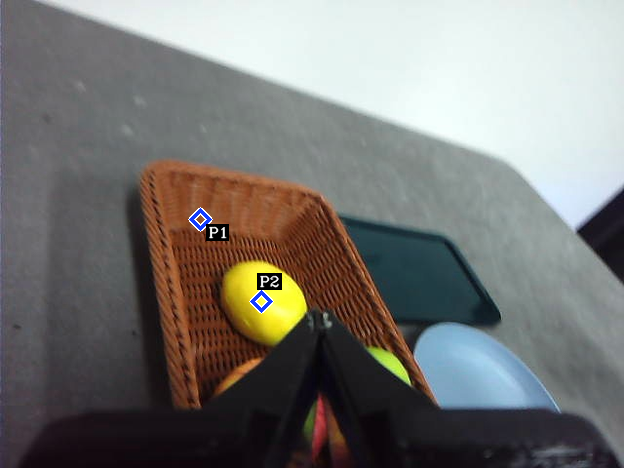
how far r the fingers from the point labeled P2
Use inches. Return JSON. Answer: {"result_in": 8.4}
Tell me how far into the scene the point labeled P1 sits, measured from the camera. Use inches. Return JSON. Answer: {"result_in": 16.4}
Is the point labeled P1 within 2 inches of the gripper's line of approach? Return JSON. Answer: {"result": false}
